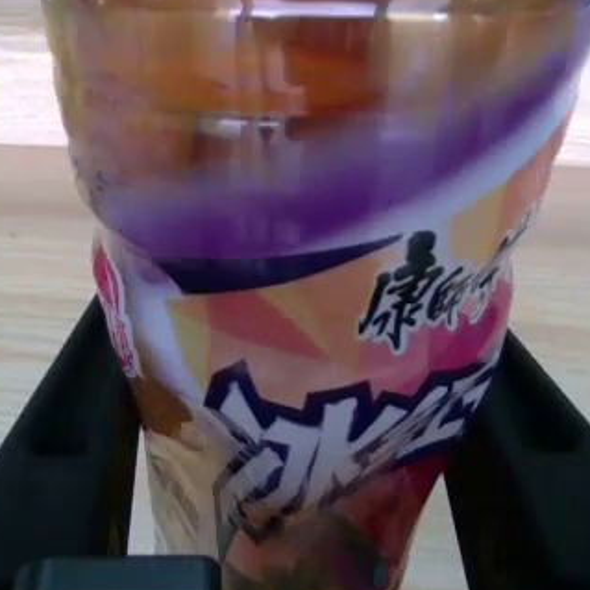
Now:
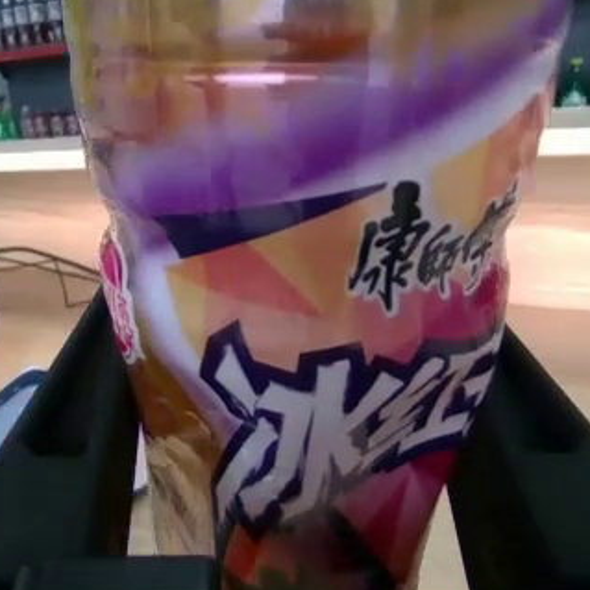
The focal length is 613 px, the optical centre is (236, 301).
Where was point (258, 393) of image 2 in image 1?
moved
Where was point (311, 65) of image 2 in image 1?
moved
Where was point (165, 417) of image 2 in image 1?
on the gripper
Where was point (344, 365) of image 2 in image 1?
moved
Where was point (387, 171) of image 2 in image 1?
moved
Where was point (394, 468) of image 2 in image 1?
on the gripper
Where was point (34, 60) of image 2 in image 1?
out of view
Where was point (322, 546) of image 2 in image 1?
on the gripper
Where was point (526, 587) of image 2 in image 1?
on the gripper
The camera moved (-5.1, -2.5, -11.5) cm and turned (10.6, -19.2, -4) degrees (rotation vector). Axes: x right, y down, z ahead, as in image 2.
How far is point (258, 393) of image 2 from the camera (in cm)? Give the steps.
Same point in image 1: it moved, so can't triangulate
Depth by eye ≈ 7.5 cm
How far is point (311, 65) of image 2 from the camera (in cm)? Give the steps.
Same point in image 1: it moved, so can't triangulate
Depth by eye ≈ 5.8 cm
